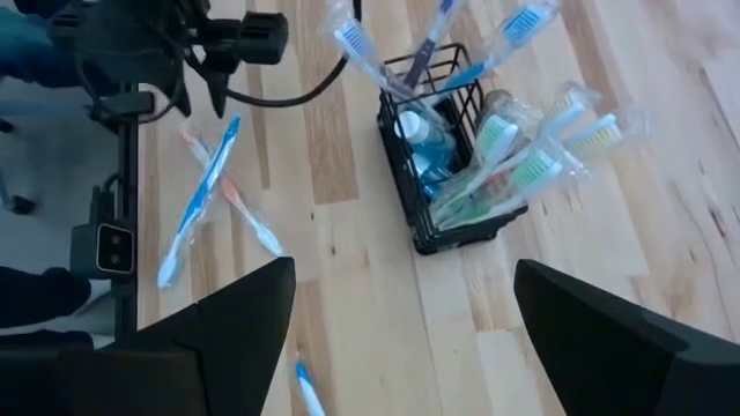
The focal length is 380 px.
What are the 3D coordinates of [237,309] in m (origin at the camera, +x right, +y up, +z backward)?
(-0.026, -0.019, -0.073)

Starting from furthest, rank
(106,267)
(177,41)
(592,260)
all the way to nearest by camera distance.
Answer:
(592,260)
(106,267)
(177,41)

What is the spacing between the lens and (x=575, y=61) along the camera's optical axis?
1.369 ft

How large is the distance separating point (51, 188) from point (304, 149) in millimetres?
1381

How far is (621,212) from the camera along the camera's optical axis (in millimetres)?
372

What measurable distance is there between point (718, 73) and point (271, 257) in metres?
0.518

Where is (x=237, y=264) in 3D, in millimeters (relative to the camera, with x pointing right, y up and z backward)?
(-132, -54, -373)

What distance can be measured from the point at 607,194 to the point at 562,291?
14.01 inches

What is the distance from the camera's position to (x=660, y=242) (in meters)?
0.363

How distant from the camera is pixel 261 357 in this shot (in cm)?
8.3

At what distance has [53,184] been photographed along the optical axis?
1.307 meters

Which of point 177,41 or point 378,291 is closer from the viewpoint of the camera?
point 177,41

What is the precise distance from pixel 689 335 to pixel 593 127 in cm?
17.2

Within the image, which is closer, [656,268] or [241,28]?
[241,28]

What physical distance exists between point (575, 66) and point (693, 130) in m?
0.137

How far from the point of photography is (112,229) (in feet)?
1.144

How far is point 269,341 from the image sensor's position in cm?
8.7

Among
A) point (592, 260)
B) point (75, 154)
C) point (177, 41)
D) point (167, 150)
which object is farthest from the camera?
point (75, 154)

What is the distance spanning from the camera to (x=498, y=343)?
1.134 feet

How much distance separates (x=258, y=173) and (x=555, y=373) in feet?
1.172

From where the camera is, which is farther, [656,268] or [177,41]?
[656,268]

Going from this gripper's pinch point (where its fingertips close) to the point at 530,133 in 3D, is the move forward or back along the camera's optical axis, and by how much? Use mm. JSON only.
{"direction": "forward", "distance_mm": 81}

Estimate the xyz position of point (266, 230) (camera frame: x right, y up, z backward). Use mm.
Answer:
(-105, -21, -379)

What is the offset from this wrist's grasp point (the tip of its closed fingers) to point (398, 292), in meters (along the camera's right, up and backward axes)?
(0.016, -0.061, -0.251)

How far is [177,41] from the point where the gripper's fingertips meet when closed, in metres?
0.247

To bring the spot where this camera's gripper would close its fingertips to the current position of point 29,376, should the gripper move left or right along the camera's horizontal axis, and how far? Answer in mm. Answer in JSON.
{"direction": "left", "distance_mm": 42}

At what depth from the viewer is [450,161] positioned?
37.8 centimetres
